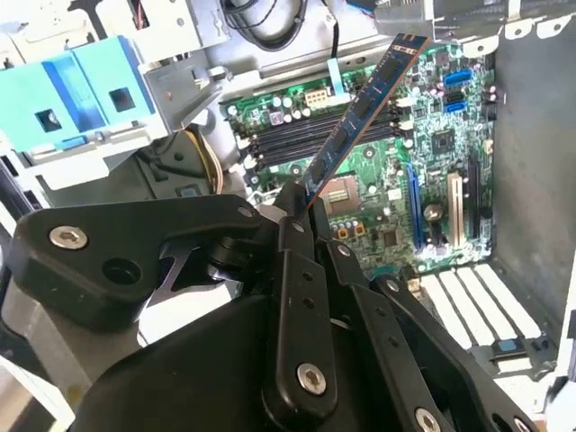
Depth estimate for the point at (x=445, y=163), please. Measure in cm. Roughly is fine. 36 centimeters
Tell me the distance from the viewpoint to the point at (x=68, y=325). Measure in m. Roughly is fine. 0.06 meters
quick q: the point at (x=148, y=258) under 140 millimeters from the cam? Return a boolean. true
